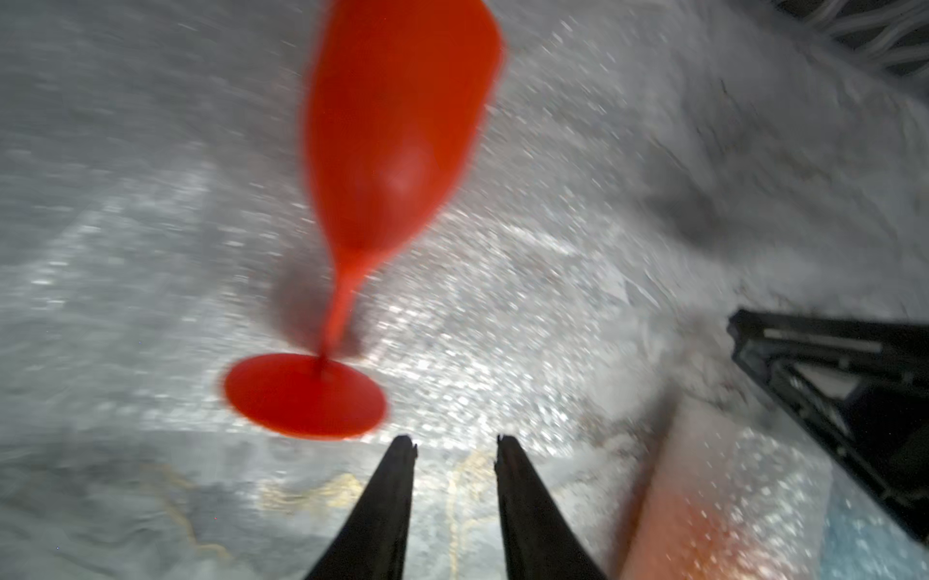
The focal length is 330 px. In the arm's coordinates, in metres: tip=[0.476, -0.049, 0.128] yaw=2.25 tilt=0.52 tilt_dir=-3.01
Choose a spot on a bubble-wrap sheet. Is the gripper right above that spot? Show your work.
Bubble-wrap sheet: pixel (698, 172)
Where the gripper would land: (407, 356)
Gap right in the picture ≈ 0.229 m
Gap up in the picture ≈ 0.123 m
Picture right, in the arm's axes = (cos(yaw), sin(yaw)) = (cos(2.25), sin(2.25)) = (-0.628, 0.778)
Picture up, in the arm's axes = (-sin(yaw), cos(yaw)) = (-0.778, -0.628)
Move = gap right · picture right + gap up · picture up = 0.229 · (-0.628, 0.778) + 0.123 · (-0.778, -0.628) = (-0.240, 0.101) m
Goal = tip + move = (0.476, -0.049) + (-0.240, 0.101) = (0.236, 0.052) m
Distance to move = √((-0.240)² + 0.101²) = 0.260 m
Lined up (within 0.02 m)? 0.260 ≥ 0.02, so no
